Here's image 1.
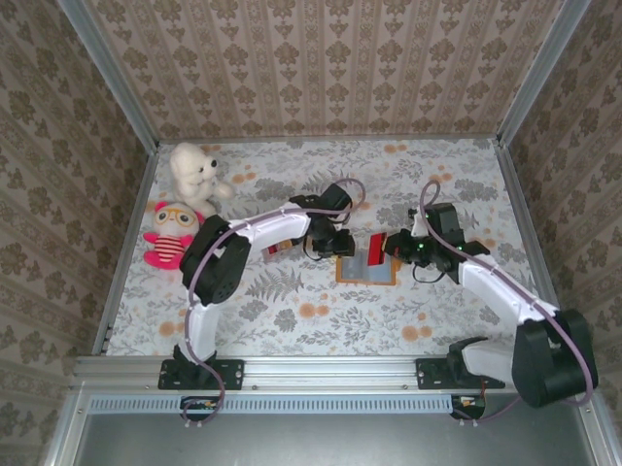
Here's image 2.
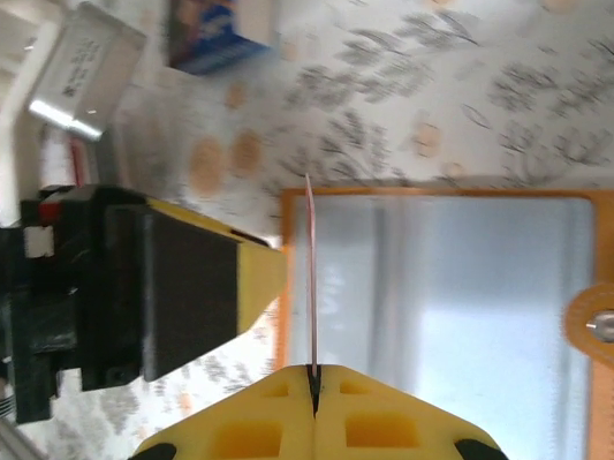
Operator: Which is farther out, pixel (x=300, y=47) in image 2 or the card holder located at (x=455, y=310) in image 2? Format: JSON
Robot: {"result": "pixel (x=300, y=47) in image 2"}
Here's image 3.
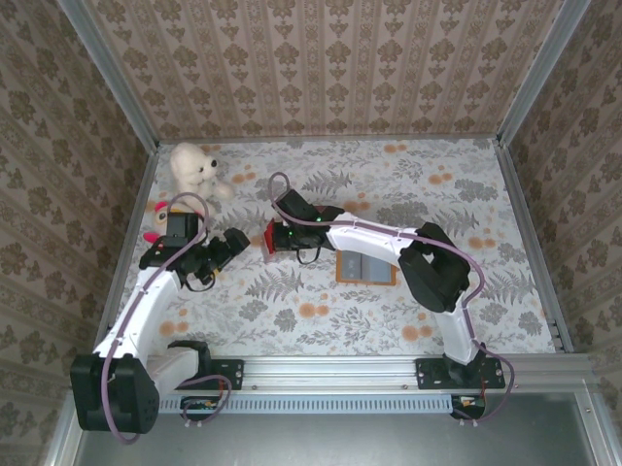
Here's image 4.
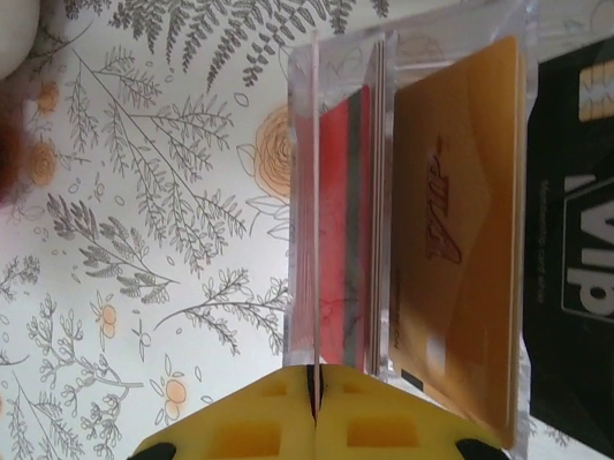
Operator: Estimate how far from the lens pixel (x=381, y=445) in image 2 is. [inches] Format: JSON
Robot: {"result_in": 2.9}
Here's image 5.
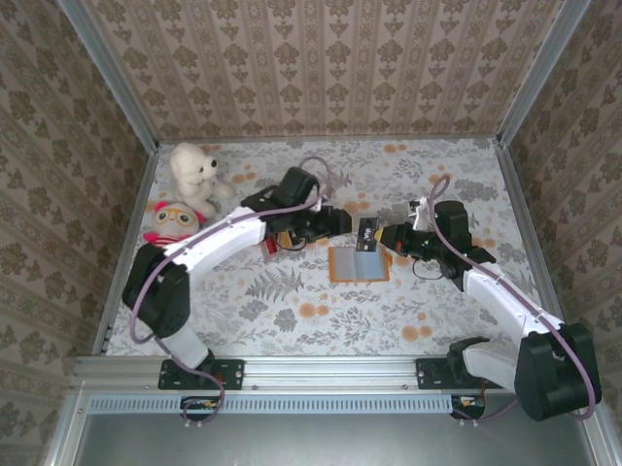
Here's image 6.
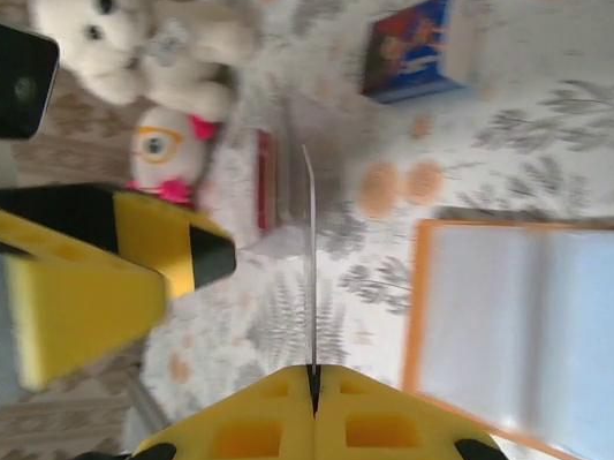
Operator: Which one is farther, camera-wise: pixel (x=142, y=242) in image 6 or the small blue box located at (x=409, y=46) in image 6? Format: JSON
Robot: {"result": "small blue box located at (x=409, y=46) in image 6"}
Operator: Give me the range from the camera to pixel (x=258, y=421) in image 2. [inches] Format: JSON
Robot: {"result_in": 2.8}
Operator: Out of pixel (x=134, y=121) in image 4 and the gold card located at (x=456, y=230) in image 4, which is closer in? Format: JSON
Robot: {"result": "gold card located at (x=456, y=230) in image 4"}
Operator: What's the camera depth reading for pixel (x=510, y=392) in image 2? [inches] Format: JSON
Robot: {"result_in": 6.3}
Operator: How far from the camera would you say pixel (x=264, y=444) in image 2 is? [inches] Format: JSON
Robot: {"result_in": 2.8}
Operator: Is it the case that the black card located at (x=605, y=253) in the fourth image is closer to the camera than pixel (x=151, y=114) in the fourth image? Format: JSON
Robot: {"result": true}
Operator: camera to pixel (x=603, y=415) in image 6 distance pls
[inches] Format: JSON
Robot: {"result_in": 7.1}
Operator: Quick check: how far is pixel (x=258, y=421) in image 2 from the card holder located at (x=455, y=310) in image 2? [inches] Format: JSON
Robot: {"result_in": 4.8}
